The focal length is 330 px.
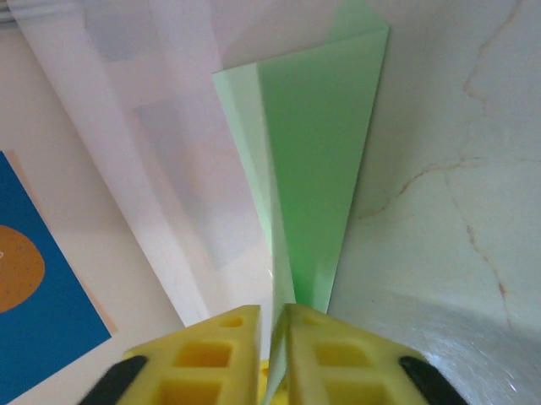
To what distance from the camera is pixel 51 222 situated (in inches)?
24.78

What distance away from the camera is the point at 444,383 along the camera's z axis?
56mm

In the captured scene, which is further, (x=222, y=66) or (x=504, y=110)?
(x=222, y=66)

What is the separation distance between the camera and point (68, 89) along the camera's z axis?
1.591 ft

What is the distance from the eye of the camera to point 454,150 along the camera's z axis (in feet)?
0.250

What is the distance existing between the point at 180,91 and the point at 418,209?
140 mm

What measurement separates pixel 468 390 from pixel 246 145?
12.2 cm

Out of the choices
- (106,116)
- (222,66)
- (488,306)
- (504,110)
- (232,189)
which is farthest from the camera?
(106,116)

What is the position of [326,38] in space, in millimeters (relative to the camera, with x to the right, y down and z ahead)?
(16, -45, 90)

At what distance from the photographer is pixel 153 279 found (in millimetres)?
704

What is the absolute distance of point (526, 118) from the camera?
62 millimetres

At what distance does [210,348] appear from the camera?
72 mm

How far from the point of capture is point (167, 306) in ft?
2.342

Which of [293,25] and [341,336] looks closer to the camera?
[341,336]

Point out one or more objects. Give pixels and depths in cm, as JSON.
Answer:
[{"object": "tabletop", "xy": [456, 169], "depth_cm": 7.8}]

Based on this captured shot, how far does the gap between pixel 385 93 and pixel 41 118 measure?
0.743 m

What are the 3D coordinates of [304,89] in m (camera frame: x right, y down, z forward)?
(0.011, -0.034, 0.099)

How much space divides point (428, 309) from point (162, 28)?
16.9cm
